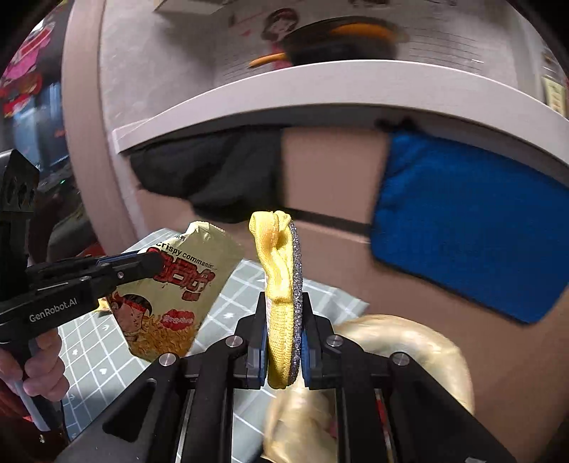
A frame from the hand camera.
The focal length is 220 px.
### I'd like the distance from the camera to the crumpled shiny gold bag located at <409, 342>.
Approximately 0.240 metres

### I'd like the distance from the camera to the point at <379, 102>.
Approximately 0.177 metres

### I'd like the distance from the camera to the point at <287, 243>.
Approximately 0.092 metres

